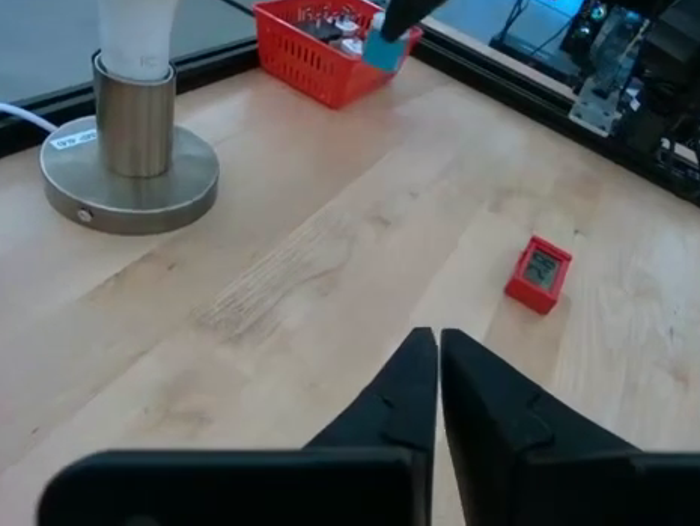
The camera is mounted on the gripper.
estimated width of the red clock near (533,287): 3.5 cm
